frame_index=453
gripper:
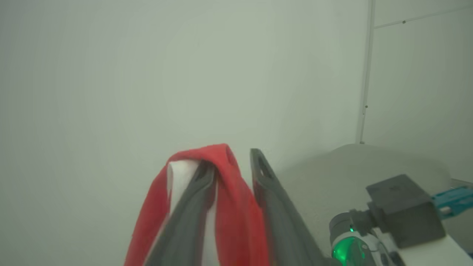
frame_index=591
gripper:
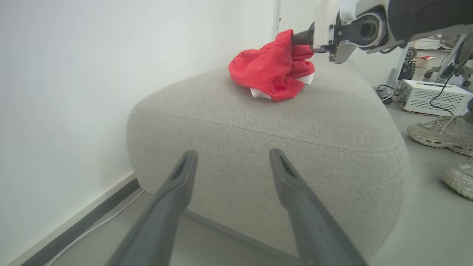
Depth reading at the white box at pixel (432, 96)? ~0.967 m
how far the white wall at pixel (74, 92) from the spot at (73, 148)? ~0.140 m
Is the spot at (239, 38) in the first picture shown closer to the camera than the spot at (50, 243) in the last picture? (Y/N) N
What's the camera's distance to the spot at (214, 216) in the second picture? ~0.361 m
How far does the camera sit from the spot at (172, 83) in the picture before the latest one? ~0.579 m
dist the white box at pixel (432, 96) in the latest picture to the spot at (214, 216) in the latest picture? ~1.360 m
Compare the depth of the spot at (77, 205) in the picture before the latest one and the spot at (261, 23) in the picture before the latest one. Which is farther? the spot at (261, 23) in the picture before the latest one
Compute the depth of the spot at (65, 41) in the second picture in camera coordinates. ~0.366 m
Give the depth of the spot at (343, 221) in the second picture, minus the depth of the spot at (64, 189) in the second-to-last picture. -0.217 m
